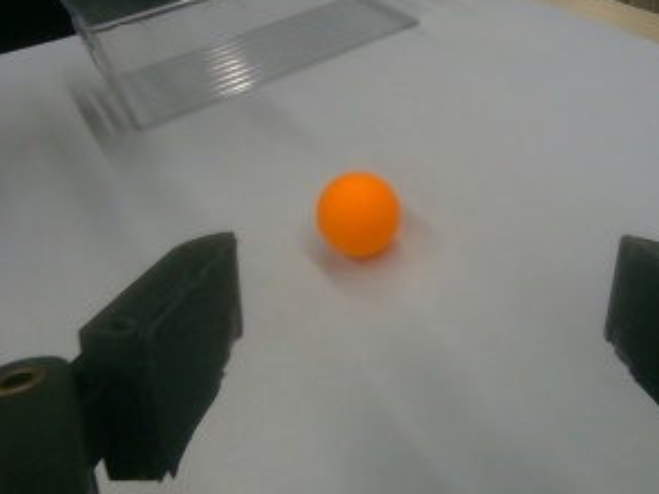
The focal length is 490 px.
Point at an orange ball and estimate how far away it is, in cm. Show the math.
Pixel: (358, 204)
Edge pixels: (358, 173), (358, 255)
Apparent span = 255 - 173 = 82 px
Real span ≈ 3.8 cm
Depth = focal length · real span / apparent span = 490 · 3.8 / 82 = 22.7 cm
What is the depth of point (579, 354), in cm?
20.2
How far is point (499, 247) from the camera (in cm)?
24.5
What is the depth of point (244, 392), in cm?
19.9
